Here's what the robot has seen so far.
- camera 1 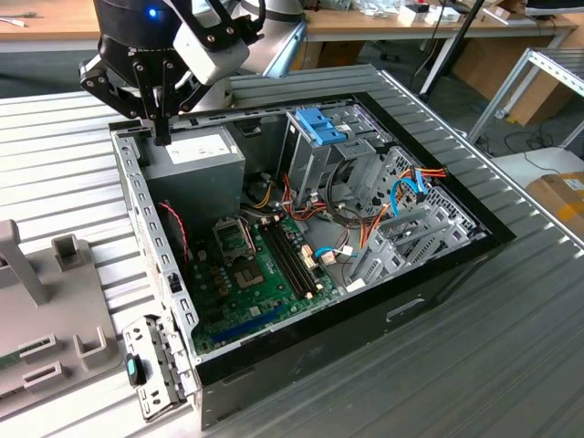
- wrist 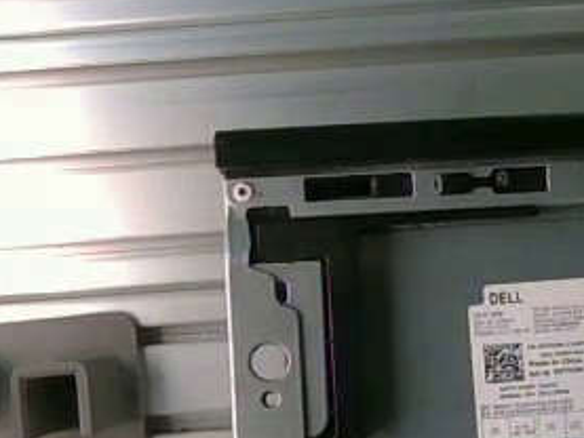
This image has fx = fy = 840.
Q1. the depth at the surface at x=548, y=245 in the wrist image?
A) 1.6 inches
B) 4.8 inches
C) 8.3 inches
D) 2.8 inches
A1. C

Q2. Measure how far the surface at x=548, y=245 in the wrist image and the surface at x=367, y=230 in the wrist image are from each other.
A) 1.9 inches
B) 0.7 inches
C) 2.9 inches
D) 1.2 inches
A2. A

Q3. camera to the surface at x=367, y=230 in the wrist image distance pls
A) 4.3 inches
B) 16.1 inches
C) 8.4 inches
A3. C

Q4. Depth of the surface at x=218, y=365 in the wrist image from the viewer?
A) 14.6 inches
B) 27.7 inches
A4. A

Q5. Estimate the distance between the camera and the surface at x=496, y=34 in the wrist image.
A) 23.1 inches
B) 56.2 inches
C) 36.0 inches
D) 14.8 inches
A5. D

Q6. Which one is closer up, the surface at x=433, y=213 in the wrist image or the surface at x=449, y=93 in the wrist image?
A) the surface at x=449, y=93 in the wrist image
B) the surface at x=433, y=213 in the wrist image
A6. B

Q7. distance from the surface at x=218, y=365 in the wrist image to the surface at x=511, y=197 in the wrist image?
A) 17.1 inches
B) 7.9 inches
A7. B

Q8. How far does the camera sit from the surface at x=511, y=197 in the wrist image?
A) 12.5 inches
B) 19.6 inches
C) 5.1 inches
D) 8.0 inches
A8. D

